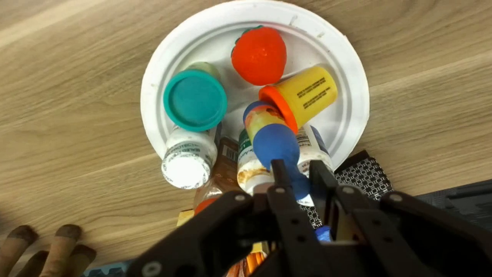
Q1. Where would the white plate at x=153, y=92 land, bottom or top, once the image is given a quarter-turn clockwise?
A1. top

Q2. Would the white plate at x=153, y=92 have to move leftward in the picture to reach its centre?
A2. no

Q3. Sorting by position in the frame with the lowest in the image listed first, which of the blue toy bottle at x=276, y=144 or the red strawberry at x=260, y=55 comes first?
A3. the blue toy bottle

